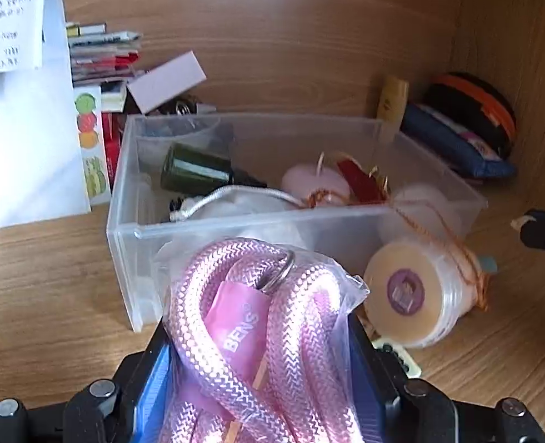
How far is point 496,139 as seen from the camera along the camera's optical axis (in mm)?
392

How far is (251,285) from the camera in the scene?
112 mm

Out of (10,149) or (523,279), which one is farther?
(523,279)

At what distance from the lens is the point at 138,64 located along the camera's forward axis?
33.5 cm

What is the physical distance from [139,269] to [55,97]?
16.2 centimetres

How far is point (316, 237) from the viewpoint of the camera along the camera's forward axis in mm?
192

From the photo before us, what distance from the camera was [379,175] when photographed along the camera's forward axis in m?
0.33

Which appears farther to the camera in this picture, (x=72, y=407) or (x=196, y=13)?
(x=196, y=13)

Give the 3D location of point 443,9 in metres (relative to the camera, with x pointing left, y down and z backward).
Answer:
(-0.281, -0.347, -0.428)

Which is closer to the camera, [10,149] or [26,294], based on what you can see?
[26,294]

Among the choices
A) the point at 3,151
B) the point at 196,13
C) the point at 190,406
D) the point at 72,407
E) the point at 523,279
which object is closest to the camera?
the point at 72,407

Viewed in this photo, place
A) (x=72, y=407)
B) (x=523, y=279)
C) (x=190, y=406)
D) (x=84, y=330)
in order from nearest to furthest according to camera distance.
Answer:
(x=72, y=407) < (x=190, y=406) < (x=84, y=330) < (x=523, y=279)

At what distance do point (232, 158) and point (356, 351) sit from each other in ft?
0.85

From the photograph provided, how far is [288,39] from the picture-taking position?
38.8 centimetres

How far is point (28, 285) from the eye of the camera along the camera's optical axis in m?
0.20

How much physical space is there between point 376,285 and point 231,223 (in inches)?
4.08

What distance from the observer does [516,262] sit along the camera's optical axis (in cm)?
29.4

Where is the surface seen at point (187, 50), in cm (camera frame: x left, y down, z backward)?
(9.6, -19.8, -35.0)

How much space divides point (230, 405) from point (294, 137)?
27.2 centimetres

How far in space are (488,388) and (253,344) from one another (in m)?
0.18

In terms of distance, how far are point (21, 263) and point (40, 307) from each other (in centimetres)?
5.5

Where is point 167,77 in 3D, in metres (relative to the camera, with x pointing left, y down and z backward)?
(0.099, -0.138, -0.295)

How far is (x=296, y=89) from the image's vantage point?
0.43 metres
